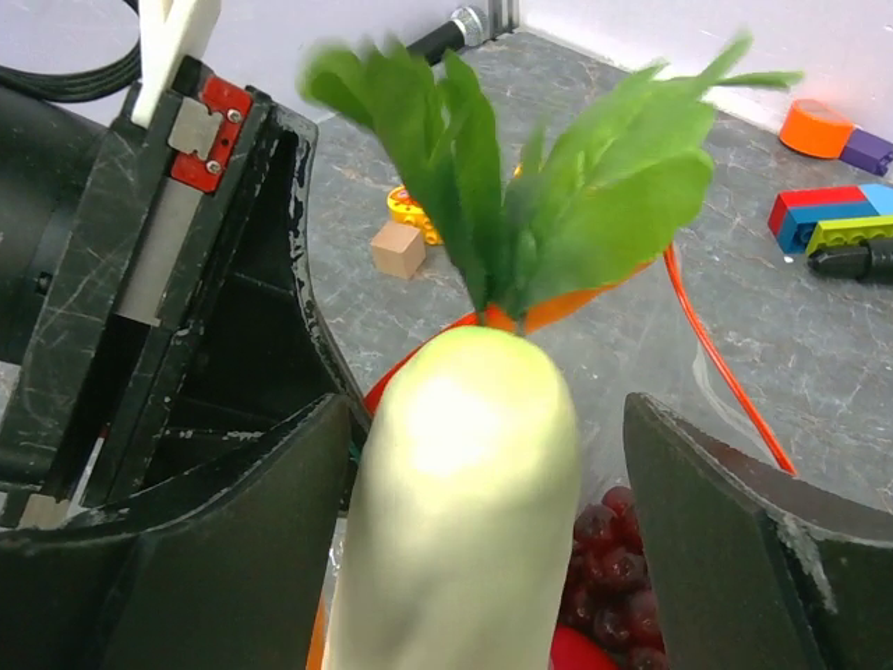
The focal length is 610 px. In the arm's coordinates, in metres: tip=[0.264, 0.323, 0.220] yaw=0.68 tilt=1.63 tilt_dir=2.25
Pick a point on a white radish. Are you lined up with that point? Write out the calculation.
White radish: pixel (463, 496)
Going straight down, the gripper lands at: (486, 404)
Offset right in the picture ~ -0.003 m
Offset up in the picture ~ -0.031 m
Picture right, in the arm's axes = (cos(yaw), sin(yaw)) = (cos(0.68), sin(0.68)) = (0.778, 0.629)
Picture up, in the arm's axes = (-sin(yaw), cos(yaw)) = (-0.629, 0.778)
Move = offset right * picture right + offset up * picture up = -0.003 * (0.778, 0.629) + (-0.031) * (-0.629, 0.778) = (0.017, -0.026) m
New position = tip + move = (0.264, 0.323) + (0.017, -0.026) = (0.281, 0.297) m
Distance to move = sqrt(0.017**2 + (-0.026)**2) = 0.031 m
Lined up (within 0.02 m)? 0.031 >= 0.02, so no
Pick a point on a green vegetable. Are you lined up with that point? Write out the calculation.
Green vegetable: pixel (546, 237)
Going straight down, the gripper lands at: (486, 404)
Offset right in the picture ~ 0.016 m
Offset up in the picture ~ 0.021 m
Picture right, in the arm's axes = (cos(yaw), sin(yaw)) = (cos(0.68), sin(0.68)) = (0.778, 0.629)
Picture up, in the arm's axes = (-sin(yaw), cos(yaw)) = (-0.629, 0.778)
Move = offset right * picture right + offset up * picture up = 0.016 * (0.778, 0.629) + 0.021 * (-0.629, 0.778) = (-0.001, 0.026) m
New position = tip + move = (0.264, 0.323) + (-0.001, 0.026) = (0.263, 0.349) m
Distance to move = sqrt((-0.001)**2 + 0.026**2) = 0.026 m
Lined up (within 0.02 m)? 0.026 >= 0.02, so no
